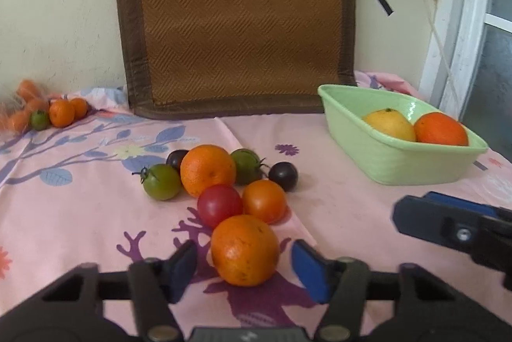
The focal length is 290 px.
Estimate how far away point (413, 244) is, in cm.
18.9
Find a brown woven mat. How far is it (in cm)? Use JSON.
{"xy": [238, 11], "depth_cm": 37.8}
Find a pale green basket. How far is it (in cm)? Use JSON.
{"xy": [397, 163], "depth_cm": 22.9}
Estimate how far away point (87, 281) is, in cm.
7.9
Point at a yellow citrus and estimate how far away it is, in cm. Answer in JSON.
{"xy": [390, 124], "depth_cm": 24.2}
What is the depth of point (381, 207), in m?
0.223
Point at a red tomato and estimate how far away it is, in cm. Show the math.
Pixel: (219, 205)
Edges: (199, 214), (239, 194)
Apparent span = sqrt((239 - 199)^2 + (214 - 194)^2) = 45 px
Real span ≈ 2.9 cm
Distance from the camera = focal length * real span / apparent span = 290 * 2.9 / 45 = 18.7 cm
